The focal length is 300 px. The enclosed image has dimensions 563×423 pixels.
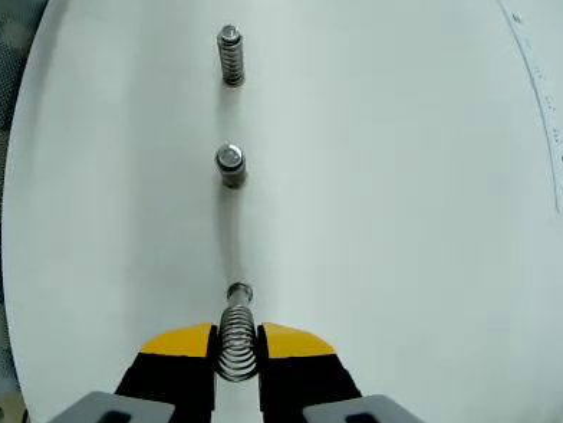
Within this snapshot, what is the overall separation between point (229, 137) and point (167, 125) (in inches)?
1.85

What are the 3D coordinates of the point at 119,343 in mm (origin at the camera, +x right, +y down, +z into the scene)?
(-116, 102, 188)

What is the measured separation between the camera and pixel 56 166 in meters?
0.190

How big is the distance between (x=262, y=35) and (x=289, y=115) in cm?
7.5

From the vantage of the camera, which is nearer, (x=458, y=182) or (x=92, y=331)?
(x=92, y=331)

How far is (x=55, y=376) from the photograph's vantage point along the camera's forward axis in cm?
17.7

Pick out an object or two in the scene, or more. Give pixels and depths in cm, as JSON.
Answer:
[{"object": "spring", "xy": [234, 343], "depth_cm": 10.7}]

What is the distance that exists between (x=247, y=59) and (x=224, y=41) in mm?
62

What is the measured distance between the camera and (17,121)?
0.611 feet

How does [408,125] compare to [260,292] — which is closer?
[260,292]

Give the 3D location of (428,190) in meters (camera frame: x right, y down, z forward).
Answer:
(0.118, -0.014, 0.222)

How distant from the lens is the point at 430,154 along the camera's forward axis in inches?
8.81

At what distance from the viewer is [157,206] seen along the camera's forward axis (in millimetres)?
199

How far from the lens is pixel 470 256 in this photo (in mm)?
223

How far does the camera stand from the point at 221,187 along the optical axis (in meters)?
0.204

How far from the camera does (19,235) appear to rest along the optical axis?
0.182 m

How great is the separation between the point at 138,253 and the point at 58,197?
0.083 m

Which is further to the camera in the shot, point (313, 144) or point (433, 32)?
point (433, 32)
